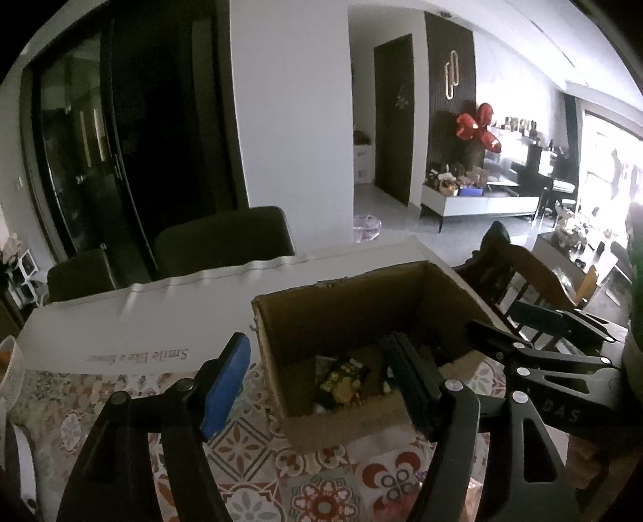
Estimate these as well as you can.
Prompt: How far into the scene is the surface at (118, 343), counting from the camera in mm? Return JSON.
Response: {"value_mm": 381}

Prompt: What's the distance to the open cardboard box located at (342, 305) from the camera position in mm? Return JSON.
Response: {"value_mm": 299}

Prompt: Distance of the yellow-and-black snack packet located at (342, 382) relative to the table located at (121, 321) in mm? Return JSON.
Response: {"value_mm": 509}

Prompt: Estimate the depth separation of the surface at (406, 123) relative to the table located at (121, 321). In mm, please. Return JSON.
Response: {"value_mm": 1849}

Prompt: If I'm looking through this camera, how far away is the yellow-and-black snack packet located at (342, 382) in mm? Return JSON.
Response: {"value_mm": 286}

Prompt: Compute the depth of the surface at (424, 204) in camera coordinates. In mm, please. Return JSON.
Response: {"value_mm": 2318}

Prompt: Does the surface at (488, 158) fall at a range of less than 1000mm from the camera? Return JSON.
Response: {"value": false}

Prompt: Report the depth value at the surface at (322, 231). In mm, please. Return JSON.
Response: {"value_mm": 1470}

